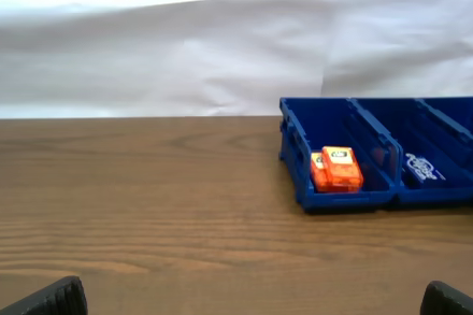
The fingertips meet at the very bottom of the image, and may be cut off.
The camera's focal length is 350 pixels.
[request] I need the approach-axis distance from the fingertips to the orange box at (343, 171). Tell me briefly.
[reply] The orange box at (343, 171): 282 mm.
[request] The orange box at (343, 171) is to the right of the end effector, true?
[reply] yes
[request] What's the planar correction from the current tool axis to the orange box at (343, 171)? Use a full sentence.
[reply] The gripper should go 89 mm to the right and 97 mm down.
